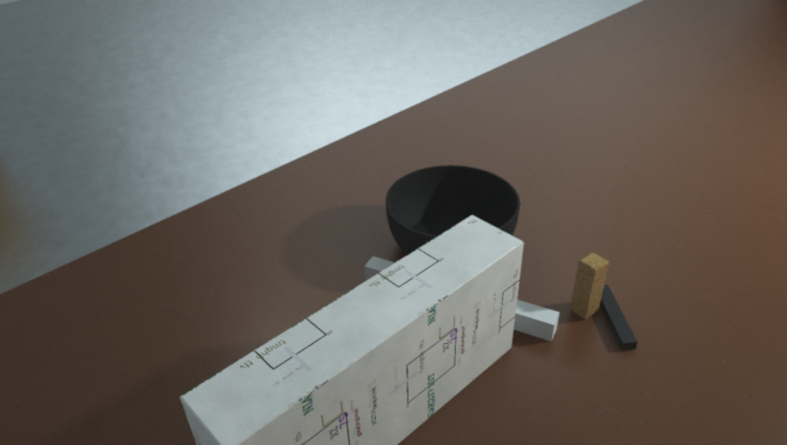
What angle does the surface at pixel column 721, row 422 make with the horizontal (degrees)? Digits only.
0
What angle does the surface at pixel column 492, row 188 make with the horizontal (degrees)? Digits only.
84
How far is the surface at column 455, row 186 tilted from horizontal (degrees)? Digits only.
78
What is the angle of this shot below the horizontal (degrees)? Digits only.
35
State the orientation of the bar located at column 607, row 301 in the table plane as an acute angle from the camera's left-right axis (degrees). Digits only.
87
